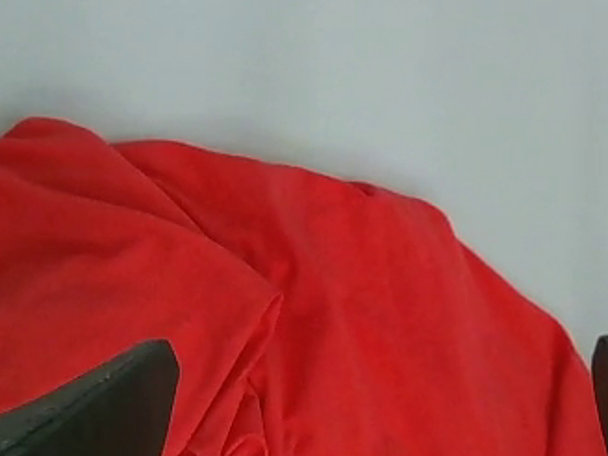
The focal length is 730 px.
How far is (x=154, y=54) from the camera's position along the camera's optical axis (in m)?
0.398

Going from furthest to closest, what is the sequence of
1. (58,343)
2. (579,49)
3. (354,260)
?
(579,49), (354,260), (58,343)

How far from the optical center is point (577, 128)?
1.522ft

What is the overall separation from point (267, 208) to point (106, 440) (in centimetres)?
26.7

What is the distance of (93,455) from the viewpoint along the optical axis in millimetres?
112

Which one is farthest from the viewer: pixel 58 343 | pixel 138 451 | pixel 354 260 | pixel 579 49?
pixel 579 49

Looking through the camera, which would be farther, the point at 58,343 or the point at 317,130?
the point at 317,130

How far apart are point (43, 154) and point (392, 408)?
21.5 cm

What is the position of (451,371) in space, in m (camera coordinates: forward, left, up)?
(0.393, -0.082, -0.080)

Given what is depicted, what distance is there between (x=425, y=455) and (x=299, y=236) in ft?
0.456

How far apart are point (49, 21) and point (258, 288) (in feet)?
0.569

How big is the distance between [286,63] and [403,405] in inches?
7.90

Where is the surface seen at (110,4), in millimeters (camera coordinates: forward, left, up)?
(396, 99, 115)

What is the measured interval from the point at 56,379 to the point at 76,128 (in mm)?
119

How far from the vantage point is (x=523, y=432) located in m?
0.411

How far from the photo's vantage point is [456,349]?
1.298ft

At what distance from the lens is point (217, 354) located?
345 millimetres

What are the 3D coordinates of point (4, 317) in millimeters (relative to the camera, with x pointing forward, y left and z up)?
(329, 129, -40)

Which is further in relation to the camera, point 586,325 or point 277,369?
point 586,325

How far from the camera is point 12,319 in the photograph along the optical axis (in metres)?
0.330

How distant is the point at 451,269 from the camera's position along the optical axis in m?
0.404

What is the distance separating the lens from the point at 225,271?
0.348 metres

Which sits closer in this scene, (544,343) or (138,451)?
(138,451)
